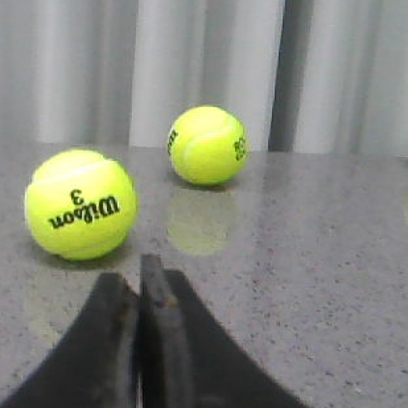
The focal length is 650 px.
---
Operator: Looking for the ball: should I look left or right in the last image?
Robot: left
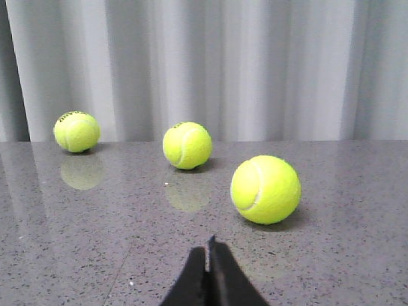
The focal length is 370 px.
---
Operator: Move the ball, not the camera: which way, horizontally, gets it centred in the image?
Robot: left
